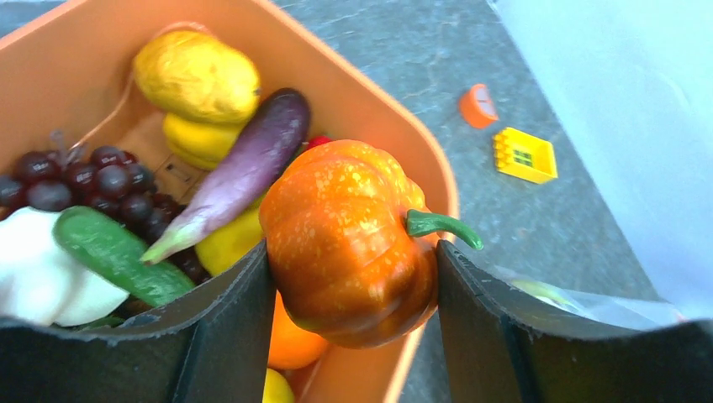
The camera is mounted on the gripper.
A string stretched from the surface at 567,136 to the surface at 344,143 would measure 69.8 cm.
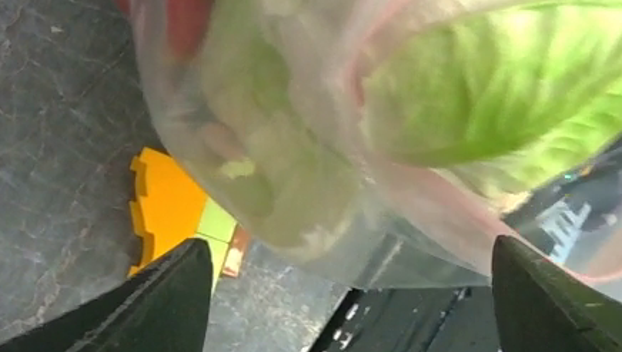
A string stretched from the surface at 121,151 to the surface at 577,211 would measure 34.5 cm.
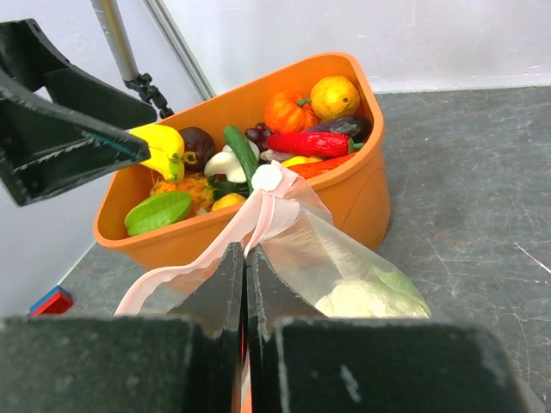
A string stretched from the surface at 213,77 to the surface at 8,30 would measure 75.0 cm.
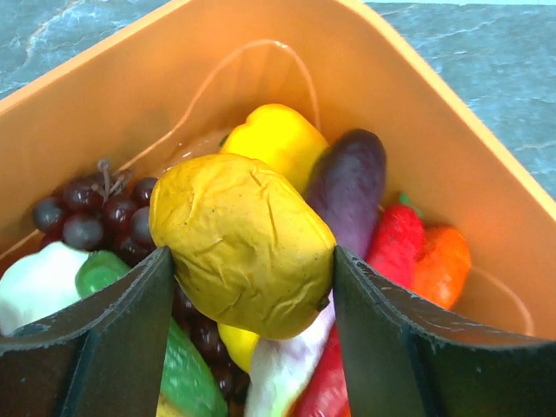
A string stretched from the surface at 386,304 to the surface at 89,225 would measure 16.5 cm.
